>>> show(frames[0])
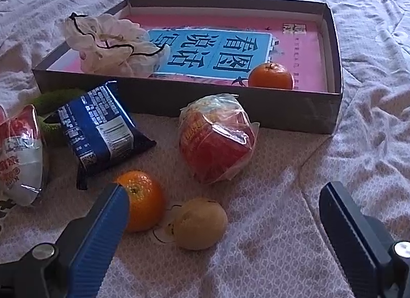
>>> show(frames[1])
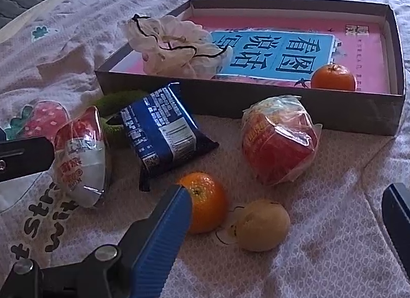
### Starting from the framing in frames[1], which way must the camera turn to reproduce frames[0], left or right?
right

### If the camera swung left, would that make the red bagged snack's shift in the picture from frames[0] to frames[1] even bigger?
yes

